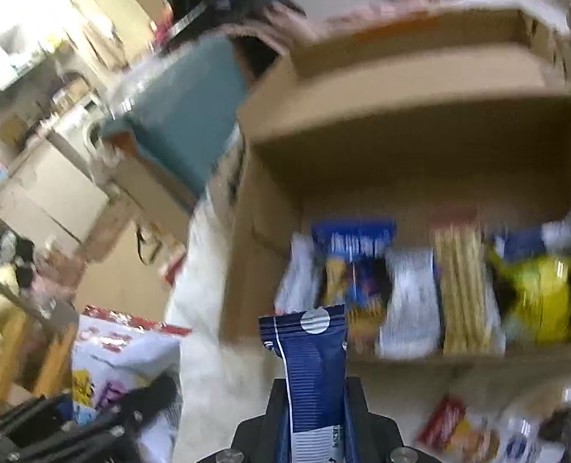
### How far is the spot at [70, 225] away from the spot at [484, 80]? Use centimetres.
Approx. 274.4 centimetres

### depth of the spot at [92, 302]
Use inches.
Approx. 70.1 inches

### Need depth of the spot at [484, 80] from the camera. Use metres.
Approx. 0.241 metres

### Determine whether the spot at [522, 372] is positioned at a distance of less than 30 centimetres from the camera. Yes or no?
Yes

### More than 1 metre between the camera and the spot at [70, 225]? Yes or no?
Yes

